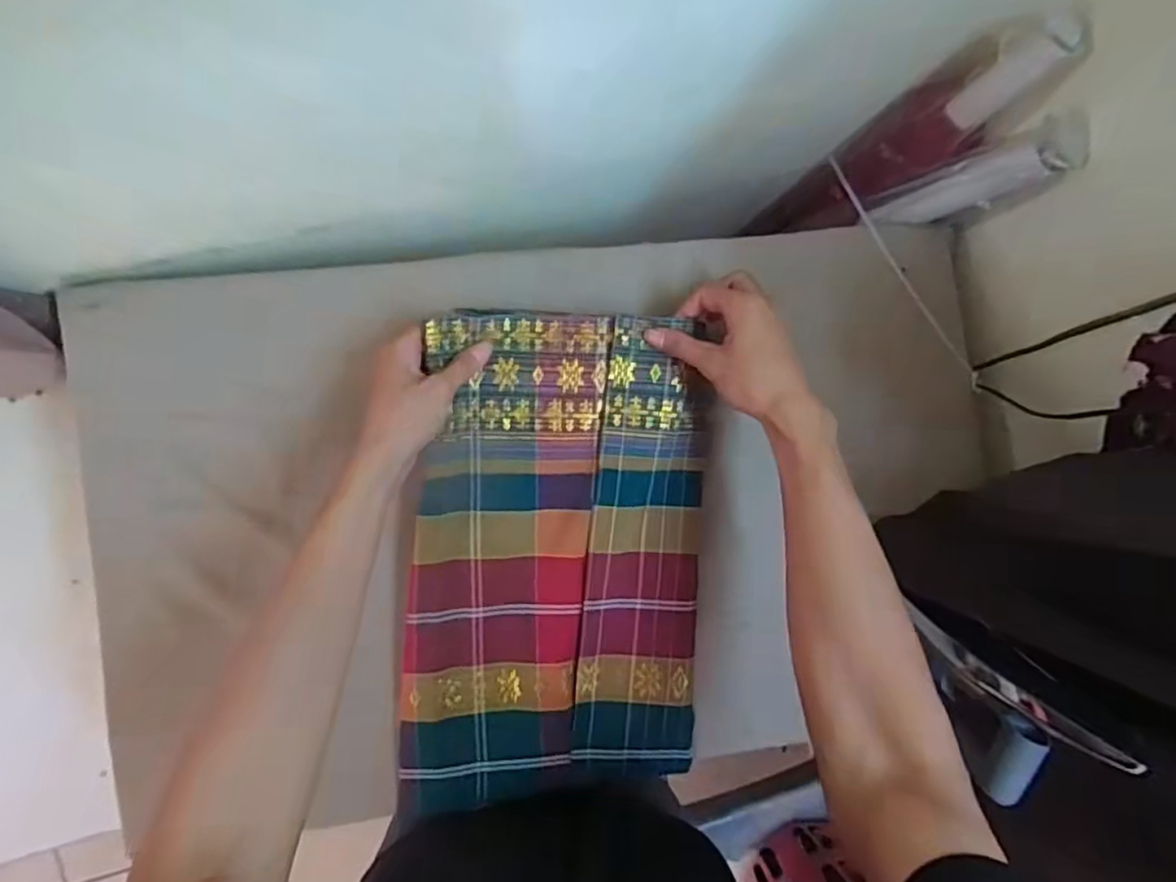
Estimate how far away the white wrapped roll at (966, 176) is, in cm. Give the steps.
Opposite edges: (876, 221), (1091, 129)
Real size ≈ 20.8 cm
Apparent size = √((1091 - 876)² + (221 - 129)²) = 234 px
Focal length ≈ 650 px
Distance = focal length × real size / apparent size = 650 × 20.8 / 234 = 57.8 cm
